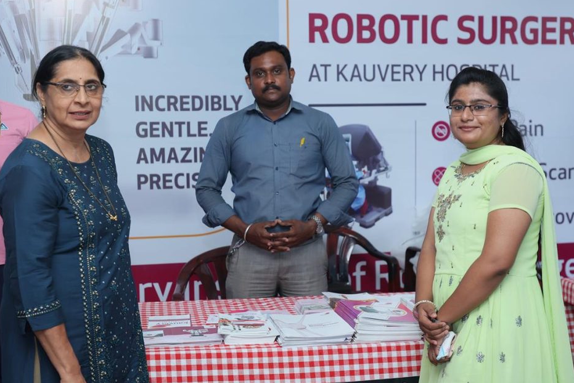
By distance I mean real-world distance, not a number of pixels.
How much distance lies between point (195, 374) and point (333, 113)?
2.39 metres

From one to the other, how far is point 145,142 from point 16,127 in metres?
1.33

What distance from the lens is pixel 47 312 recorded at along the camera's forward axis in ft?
4.90

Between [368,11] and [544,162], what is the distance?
1.60 m

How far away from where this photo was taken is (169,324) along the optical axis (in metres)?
2.26

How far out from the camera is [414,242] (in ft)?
13.9

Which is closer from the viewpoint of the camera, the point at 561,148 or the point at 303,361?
the point at 303,361

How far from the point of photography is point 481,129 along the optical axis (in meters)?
1.87

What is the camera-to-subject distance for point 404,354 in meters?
2.11

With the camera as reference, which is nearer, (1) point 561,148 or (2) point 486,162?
(2) point 486,162

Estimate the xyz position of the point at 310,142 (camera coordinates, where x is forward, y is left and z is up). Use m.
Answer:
(3.15, -0.12, 0.24)

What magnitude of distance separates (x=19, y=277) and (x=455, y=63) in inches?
133

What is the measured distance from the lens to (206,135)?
3.96 metres

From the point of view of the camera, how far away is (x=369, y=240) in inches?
166

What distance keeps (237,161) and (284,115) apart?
0.33 meters

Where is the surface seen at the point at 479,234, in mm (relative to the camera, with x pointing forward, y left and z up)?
(1802, -544, -120)

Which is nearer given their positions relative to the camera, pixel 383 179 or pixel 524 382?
pixel 524 382

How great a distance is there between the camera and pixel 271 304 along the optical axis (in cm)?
257

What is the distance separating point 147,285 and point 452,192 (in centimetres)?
252

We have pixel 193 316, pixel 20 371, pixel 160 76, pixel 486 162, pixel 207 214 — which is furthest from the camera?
pixel 160 76

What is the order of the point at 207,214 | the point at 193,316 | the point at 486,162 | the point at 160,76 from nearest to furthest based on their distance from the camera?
the point at 486,162 < the point at 193,316 < the point at 207,214 < the point at 160,76

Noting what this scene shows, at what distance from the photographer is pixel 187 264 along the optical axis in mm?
3125

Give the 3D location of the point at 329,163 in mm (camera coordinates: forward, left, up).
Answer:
(3189, -212, 141)
